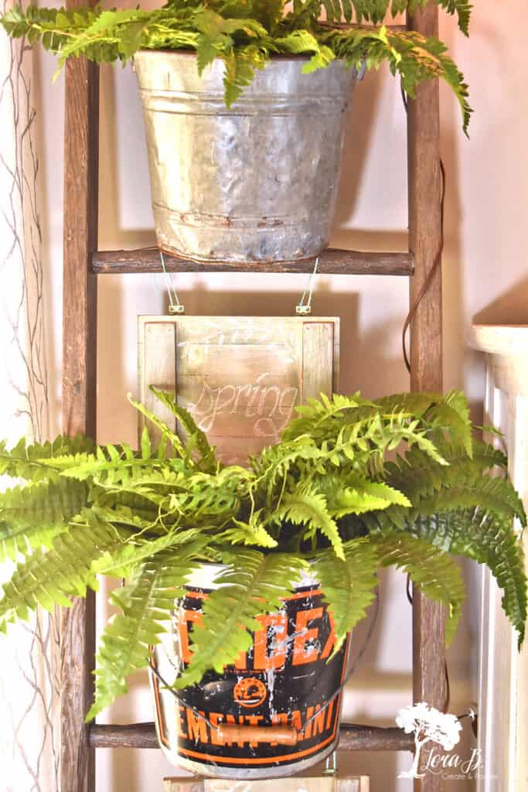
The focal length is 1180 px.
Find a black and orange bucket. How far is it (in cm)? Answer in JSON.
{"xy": [253, 691], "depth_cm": 148.6}
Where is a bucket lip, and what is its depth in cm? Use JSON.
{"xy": [218, 58], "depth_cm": 150.9}
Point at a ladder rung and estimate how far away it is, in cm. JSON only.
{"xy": [345, 742], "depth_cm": 181.9}
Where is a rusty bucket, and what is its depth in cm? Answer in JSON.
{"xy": [243, 158], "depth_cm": 158.4}
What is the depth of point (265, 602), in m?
1.376
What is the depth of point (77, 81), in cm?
173.7
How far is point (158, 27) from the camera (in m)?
1.500
